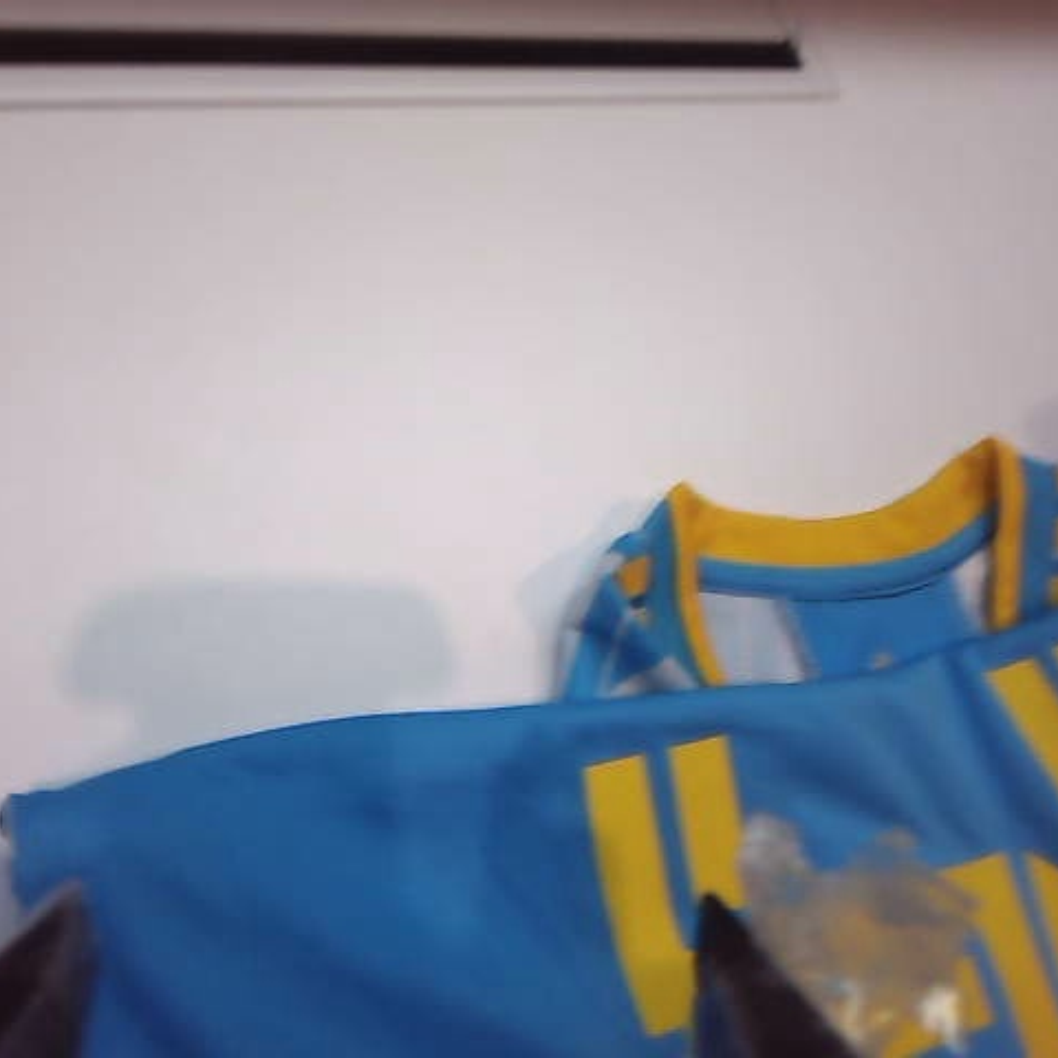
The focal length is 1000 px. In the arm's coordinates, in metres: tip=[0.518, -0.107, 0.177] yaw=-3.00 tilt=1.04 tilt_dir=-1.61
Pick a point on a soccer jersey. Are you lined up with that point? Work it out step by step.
Soccer jersey: at (713, 596)
Where the gripper would land if lowered vertically: (261, 1008)
Gap right in the picture ≈ 0.115 m
Gap up in the picture ≈ 0.110 m
Picture right, in the arm's axes = (cos(yaw), sin(yaw)) = (cos(-3.00), sin(-3.00)) = (-0.990, -0.141)
Picture up, in the arm's axes = (-sin(yaw), cos(yaw)) = (0.141, -0.990)
Move = gap right × picture right + gap up × picture up = 0.115 × (-0.990, -0.141) + 0.110 × (0.141, -0.990) = (-0.098, -0.125) m
Target = tip + move = (0.518, -0.107) + (-0.098, -0.125) = (0.420, -0.232) m
Distance to move = √((-0.098)² + (-0.125)²) = 0.159 m
Lined up (within 0.02 m)? 0.159 ≥ 0.02, so no
